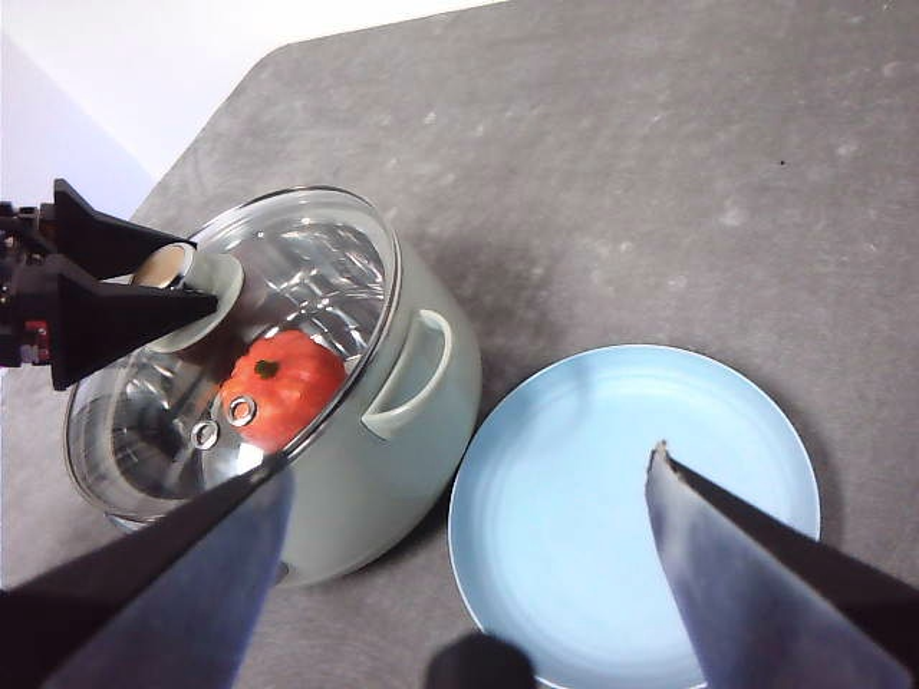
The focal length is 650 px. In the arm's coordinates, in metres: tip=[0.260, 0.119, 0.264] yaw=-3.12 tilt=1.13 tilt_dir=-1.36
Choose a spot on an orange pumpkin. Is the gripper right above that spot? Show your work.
Orange pumpkin: at (289, 376)
Spot straight below the gripper: below the picture
Error right in the picture ≈ -0.175 m
Error up in the picture ≈ 0.180 m
Picture right, in the arm's axes = (cos(yaw), sin(yaw)) = (cos(-3.12), sin(-3.12)) = (-1.000, -0.022)
Picture up, in the arm's axes = (-sin(yaw), cos(yaw)) = (0.022, -1.000)
Move = error right * picture right + error up * picture up = -0.175 * (-1.000, -0.022) + 0.180 * (0.022, -1.000) = (0.179, -0.176) m
Goal = tip + move = (0.260, 0.119) + (0.179, -0.176) = (0.439, -0.057) m
Distance to move = sqrt(0.179^2 + (-0.176)^2) = 0.251 m
Lined up (within 0.02 m)? 0.251 >= 0.02, so no
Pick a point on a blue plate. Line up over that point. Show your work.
Blue plate: at (556, 567)
Spot straight below the gripper: below the picture
Error right in the picture ≈ -0.041 m
Error up in the picture ≈ 0.079 m
Picture right, in the arm's axes = (cos(yaw), sin(yaw)) = (cos(-3.12), sin(-3.12)) = (-1.000, -0.022)
Picture up, in the arm's axes = (-sin(yaw), cos(yaw)) = (0.022, -1.000)
Move = error right * picture right + error up * picture up = -0.041 * (-1.000, -0.022) + 0.079 * (0.022, -1.000) = (0.043, -0.078) m
Goal = tip + move = (0.260, 0.119) + (0.043, -0.078) = (0.303, 0.041) m
Distance to move = sqrt(0.043^2 + (-0.078)^2) = 0.089 m
Lined up already (within 0.02 m)? 0.089 >= 0.02, so no
